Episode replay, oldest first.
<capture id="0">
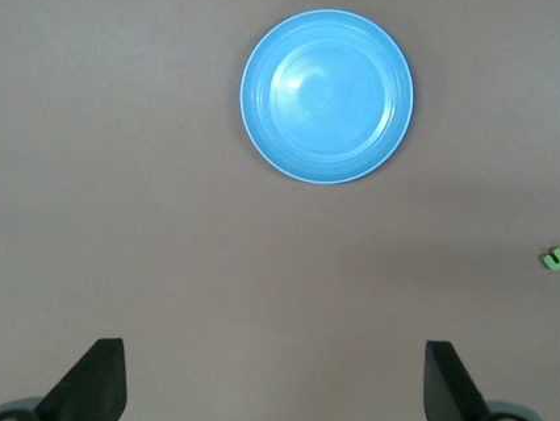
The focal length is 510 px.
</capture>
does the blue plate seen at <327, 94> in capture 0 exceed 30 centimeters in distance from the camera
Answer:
yes
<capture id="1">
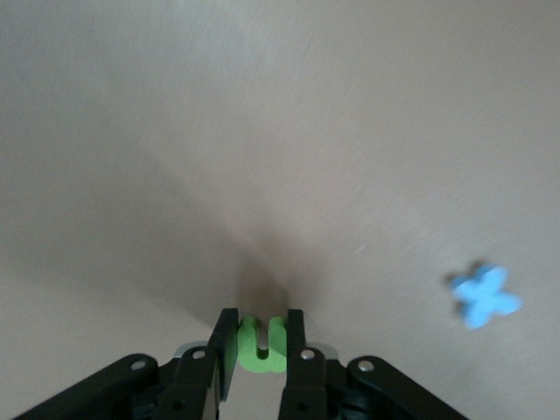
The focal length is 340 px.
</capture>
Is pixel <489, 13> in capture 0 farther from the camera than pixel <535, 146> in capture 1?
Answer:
yes
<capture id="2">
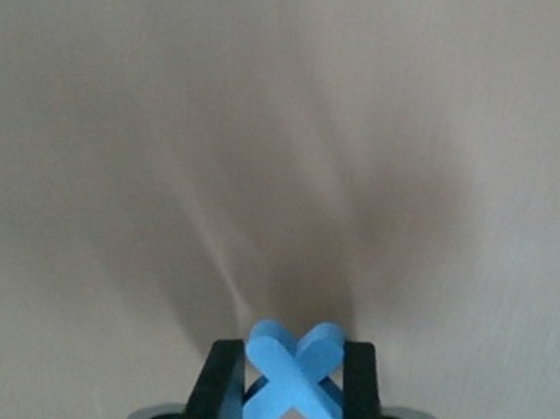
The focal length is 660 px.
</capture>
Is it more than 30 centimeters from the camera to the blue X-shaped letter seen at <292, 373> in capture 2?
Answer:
no
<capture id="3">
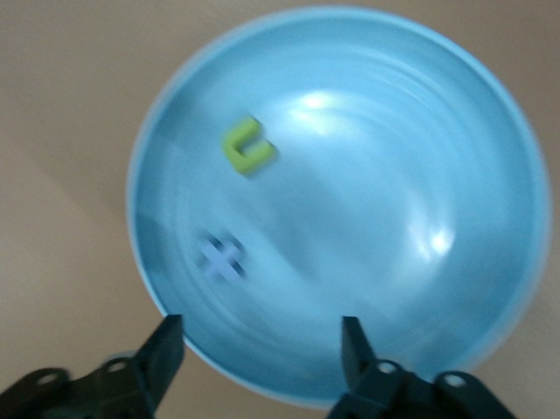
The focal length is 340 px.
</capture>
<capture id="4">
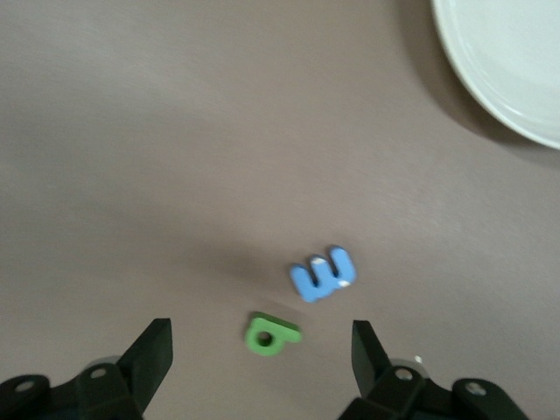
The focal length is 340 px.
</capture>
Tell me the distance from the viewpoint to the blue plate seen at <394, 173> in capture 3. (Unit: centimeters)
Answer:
17.3 centimeters
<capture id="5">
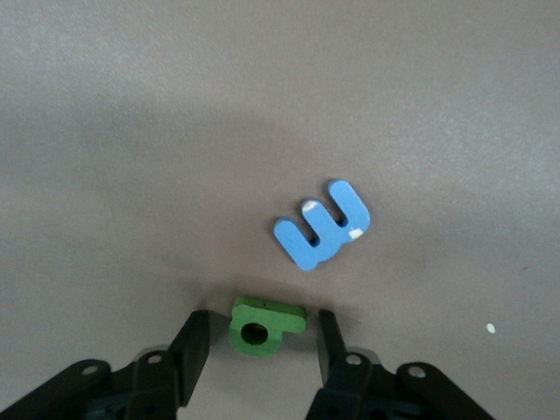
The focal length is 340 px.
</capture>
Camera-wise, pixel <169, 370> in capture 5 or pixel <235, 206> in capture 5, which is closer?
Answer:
pixel <169, 370> in capture 5
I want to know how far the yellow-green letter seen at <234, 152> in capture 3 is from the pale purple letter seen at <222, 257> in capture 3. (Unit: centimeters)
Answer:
6.1 centimeters
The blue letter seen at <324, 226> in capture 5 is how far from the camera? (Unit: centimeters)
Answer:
13.5 centimeters
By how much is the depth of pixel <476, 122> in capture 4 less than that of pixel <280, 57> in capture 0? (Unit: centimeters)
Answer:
38.6 centimeters
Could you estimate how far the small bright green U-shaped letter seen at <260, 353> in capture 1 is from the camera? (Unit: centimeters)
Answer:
15.2 centimeters
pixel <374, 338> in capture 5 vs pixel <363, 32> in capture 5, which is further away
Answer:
pixel <374, 338> in capture 5
